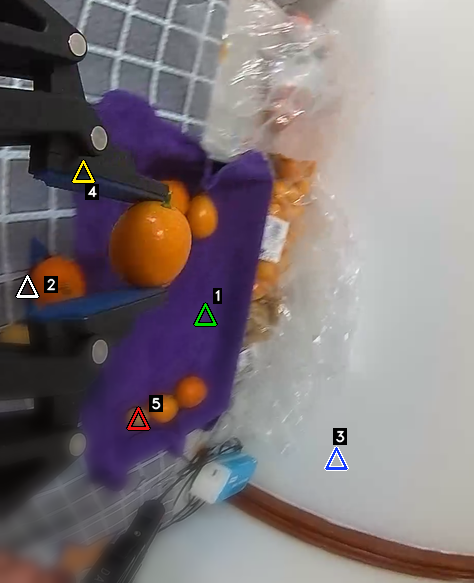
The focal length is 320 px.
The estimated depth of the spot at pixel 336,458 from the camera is 55.5 cm.
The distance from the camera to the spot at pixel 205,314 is 38.3 cm.
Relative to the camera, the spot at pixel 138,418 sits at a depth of 31.7 cm.
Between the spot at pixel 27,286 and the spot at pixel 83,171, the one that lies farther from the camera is the spot at pixel 27,286.
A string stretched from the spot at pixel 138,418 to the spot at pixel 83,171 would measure 30.9 cm.
